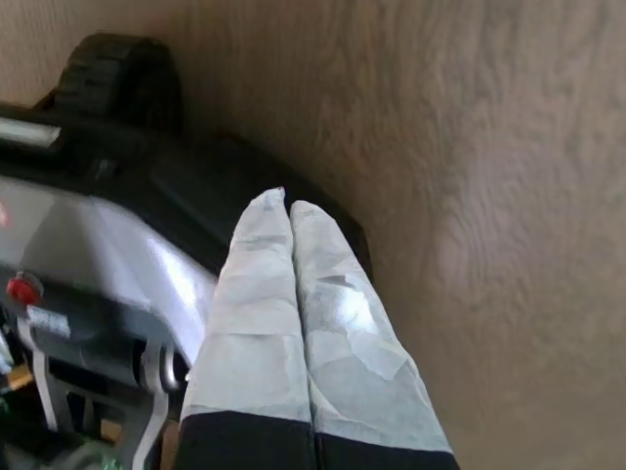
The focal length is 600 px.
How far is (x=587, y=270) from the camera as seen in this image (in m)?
0.640

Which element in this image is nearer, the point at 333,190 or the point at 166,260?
the point at 166,260

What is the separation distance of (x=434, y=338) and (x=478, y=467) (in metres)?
0.303

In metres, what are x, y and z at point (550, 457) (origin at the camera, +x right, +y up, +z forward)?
(0.328, -0.313, 0.883)

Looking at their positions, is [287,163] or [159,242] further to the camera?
[287,163]

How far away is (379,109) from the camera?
0.573 meters

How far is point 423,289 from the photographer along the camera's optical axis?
726 millimetres

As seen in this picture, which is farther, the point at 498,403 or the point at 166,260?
the point at 498,403

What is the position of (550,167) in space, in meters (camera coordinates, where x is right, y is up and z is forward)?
(0.211, 0.061, 0.576)

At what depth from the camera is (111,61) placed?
49.5cm

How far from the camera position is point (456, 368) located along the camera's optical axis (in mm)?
807

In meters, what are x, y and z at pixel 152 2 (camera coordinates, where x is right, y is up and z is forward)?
(-0.151, 0.218, 0.549)

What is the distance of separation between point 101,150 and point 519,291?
48.5 cm

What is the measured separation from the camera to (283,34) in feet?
1.783

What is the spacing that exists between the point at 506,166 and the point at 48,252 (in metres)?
0.411

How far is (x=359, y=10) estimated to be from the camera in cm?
51.7

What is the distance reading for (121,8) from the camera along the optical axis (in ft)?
1.836

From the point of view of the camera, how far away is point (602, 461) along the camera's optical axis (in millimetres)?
866

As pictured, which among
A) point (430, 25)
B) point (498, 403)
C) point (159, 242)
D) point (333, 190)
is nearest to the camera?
point (159, 242)

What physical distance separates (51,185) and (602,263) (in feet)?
1.709

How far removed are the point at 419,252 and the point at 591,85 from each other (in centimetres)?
24.3

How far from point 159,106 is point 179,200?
187mm

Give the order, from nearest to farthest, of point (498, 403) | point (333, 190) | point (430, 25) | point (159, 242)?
point (159, 242) → point (430, 25) → point (333, 190) → point (498, 403)
